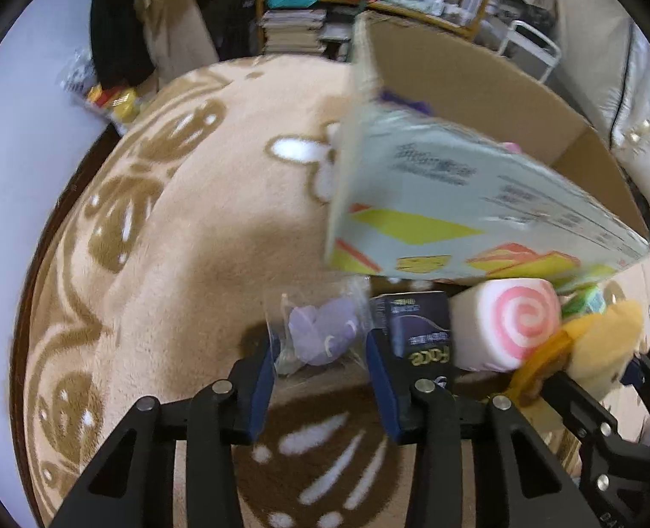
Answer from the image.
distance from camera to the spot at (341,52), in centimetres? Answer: About 68.3 cm from the camera.
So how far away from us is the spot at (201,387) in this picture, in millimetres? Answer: Estimated at 129 mm.
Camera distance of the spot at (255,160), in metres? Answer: Close to 0.190 m.
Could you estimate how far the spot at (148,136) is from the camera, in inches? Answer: Depth: 8.6 in.
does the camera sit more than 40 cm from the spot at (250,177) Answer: no
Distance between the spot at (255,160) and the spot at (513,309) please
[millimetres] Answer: Looks like 203 mm.
